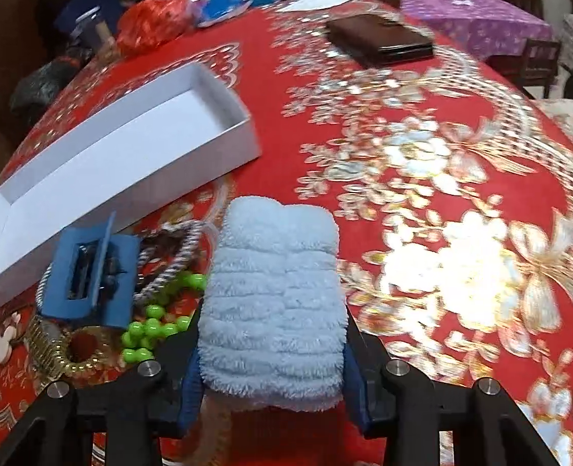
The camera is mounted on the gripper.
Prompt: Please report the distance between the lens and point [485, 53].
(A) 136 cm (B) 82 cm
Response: A

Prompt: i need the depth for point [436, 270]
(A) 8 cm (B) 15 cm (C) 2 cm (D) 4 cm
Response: B

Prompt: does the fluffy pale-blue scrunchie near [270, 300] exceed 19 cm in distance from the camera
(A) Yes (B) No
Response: B

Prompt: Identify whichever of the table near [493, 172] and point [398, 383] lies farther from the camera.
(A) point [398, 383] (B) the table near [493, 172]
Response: B

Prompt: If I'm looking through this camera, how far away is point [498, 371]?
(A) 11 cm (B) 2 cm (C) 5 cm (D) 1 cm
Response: A

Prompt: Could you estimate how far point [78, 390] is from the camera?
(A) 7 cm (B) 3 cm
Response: A

